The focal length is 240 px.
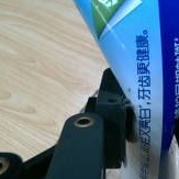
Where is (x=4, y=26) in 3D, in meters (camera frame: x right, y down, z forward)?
(-0.147, -0.112, 0.447)

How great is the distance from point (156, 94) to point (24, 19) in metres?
0.420

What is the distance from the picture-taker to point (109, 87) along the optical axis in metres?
0.087

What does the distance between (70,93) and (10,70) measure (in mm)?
110

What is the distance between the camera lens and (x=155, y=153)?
8.3 centimetres

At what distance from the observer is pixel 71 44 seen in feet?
1.258

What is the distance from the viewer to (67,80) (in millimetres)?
342

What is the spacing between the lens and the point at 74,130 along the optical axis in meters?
0.071

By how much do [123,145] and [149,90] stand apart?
0.84 inches

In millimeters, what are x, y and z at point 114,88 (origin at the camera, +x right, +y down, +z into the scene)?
(9, 0, 85)

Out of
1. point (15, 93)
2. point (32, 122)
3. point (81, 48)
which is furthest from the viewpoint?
point (81, 48)

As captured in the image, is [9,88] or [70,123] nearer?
[70,123]

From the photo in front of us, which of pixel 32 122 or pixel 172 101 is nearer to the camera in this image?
pixel 172 101

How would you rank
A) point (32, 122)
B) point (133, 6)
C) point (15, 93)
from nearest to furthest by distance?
point (133, 6)
point (32, 122)
point (15, 93)

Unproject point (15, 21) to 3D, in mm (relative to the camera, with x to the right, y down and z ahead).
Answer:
(-130, -123, 451)

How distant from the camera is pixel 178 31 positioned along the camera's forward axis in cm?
6.6

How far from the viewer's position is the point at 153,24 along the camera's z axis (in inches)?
2.61

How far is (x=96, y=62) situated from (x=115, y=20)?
0.930 feet

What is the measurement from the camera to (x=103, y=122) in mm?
74

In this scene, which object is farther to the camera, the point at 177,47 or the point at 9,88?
the point at 9,88

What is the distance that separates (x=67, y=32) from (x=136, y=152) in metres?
0.343

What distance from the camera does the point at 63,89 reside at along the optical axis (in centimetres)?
33.4

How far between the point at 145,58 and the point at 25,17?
0.422 metres
